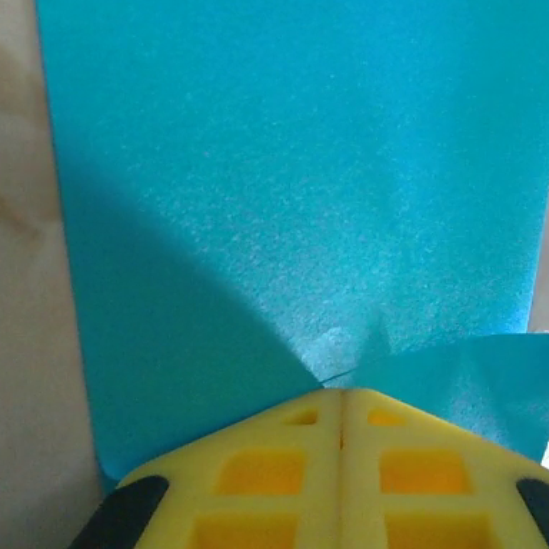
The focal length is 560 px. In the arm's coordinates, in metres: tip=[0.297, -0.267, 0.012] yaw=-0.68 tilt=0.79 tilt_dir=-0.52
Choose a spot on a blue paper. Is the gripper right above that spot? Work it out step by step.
Blue paper: pixel (305, 62)
Spot straight below the gripper: (333, 414)
Gap right in the image ≈ -0.006 m
Gap up in the image ≈ 0.058 m
Image right, in the arm's axes = (cos(yaw), sin(yaw)) = (cos(-0.68), sin(-0.68)) = (0.778, -0.629)
Image up, in the arm's axes = (-sin(yaw), cos(yaw)) = (0.629, 0.778)
Move = gap right * image right + gap up * image up = -0.006 * (0.778, -0.629) + 0.058 * (0.629, 0.778) = (0.032, 0.049) m
Goal = tip + move = (0.297, -0.267) + (0.032, 0.049) = (0.329, -0.218) m
Length of the move = sqrt(0.032^2 + 0.049^2) = 0.059 m
Lined up (within 0.02 m)? 0.059 >= 0.02, so no
